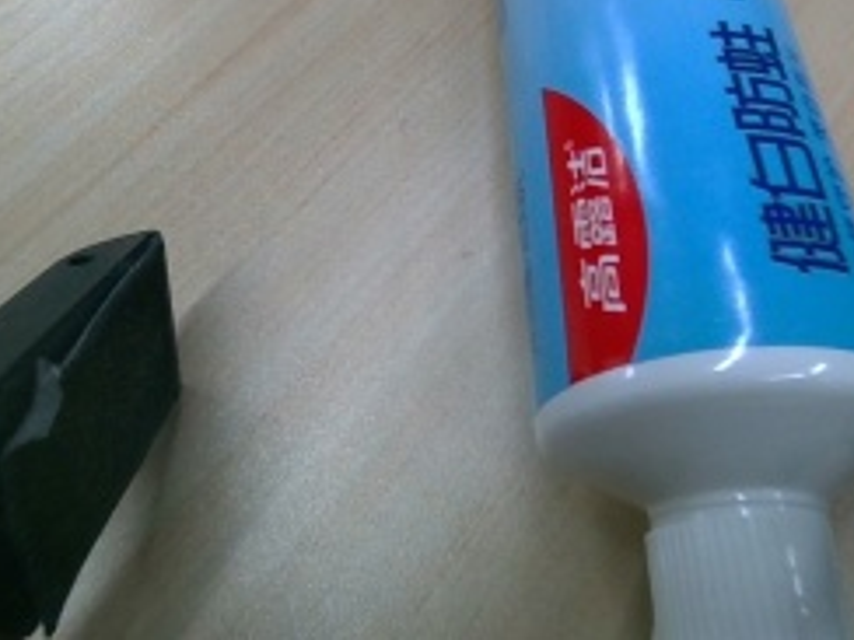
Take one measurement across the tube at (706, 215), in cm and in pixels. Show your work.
Actual size ≈ 3.4 cm
Endpoints: (524, 233), (848, 202)
Size in the image = √((848 − 524)² + (233 − 202)²) = 325 px
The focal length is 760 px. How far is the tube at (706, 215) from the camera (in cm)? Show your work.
Distance = focal length × actual size ÷ size in the image = 760 × 3.4 ÷ 325 = 8.0 cm
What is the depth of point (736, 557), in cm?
6.9
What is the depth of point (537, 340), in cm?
8.3
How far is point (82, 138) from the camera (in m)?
0.123
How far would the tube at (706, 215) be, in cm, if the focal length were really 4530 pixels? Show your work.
Distance = focal length × actual size ÷ size in the image = 4530 × 3.4 ÷ 325 = 47.4 cm
